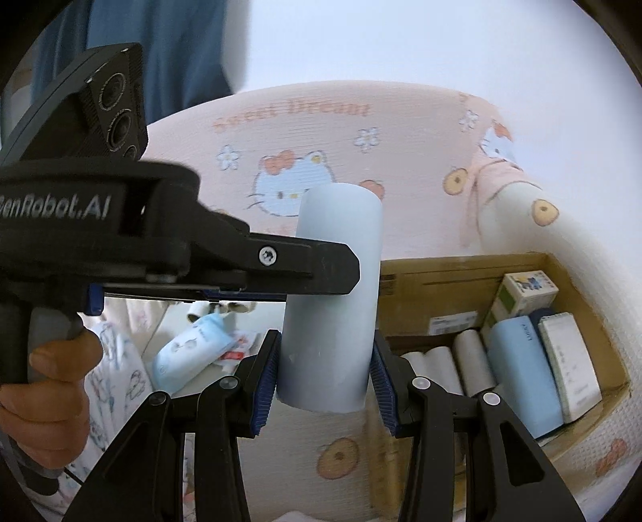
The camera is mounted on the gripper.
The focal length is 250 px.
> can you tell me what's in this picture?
a hand-held gripper is holding a white cylinder over a pink cartoon-cat cloth, with an open box of small packages and rolls on the right and a light blue packet on the left.
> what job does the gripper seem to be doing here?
moving white rolls and sorting items
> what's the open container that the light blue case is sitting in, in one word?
box
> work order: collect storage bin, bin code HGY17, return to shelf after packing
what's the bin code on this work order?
HGY17
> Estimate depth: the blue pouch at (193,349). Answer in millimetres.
363
